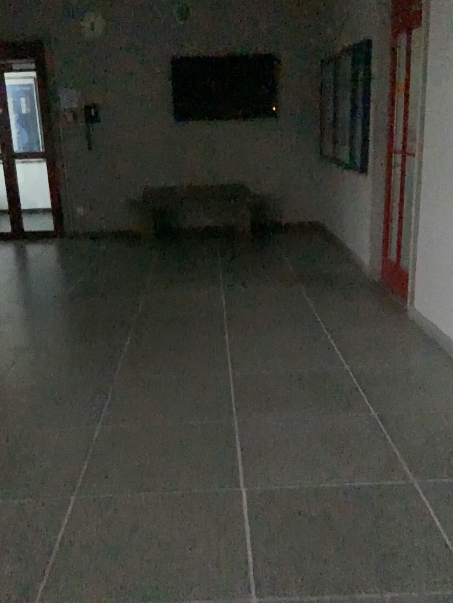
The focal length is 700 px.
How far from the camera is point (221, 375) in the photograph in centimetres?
404

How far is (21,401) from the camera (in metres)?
3.78

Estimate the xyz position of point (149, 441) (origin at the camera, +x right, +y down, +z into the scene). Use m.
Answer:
(-0.36, 0.66, 3.25)

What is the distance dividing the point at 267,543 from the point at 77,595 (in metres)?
0.68

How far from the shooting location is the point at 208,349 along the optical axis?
177 inches

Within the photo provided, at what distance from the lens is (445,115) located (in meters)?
4.31

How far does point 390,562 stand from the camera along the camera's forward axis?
230cm

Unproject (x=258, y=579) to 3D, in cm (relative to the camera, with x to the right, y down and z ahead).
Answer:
(10, 91, 224)

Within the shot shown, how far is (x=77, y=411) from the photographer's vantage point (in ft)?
11.9

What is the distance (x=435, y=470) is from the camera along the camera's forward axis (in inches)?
113

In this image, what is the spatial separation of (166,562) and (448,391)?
195 centimetres

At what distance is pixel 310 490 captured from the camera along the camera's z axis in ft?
9.10

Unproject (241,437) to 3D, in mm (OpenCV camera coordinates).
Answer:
(71, 638, 3251)

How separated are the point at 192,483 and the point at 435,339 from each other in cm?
223

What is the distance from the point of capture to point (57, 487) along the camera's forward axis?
9.40 ft
